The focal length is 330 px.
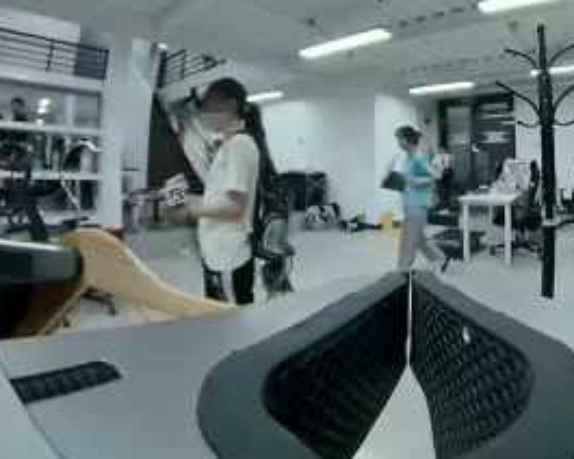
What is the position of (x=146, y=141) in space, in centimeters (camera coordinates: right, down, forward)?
(-257.1, -141.4, 591.0)

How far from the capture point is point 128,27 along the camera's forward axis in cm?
345.2

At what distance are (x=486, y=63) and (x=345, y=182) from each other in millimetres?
3178

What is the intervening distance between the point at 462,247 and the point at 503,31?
2840mm

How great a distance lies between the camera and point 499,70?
3918 millimetres

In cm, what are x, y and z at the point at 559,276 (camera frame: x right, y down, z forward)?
(256.7, 66.5, 258.9)

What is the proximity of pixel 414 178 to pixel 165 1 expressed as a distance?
3328 millimetres

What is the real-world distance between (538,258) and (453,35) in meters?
3.063

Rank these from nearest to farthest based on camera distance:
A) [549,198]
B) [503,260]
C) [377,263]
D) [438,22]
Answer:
[549,198] → [438,22] → [503,260] → [377,263]

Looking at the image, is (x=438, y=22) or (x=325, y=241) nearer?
(x=438, y=22)

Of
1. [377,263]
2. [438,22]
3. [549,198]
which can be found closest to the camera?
[549,198]

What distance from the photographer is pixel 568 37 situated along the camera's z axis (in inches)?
106.69

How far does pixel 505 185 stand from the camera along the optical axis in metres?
3.573

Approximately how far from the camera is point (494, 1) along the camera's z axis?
168.2cm

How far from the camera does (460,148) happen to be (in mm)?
4836

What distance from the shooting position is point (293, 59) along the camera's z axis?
14.897 ft

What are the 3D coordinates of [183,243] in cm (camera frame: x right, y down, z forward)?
(-134.6, 21.0, 456.9)

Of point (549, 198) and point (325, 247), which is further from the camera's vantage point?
point (325, 247)

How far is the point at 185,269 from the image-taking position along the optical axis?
12.914ft

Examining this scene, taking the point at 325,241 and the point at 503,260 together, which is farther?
the point at 325,241

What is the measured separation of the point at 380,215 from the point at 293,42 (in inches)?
122.02

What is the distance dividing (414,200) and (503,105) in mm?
3027

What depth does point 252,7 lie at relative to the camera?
9.889 feet
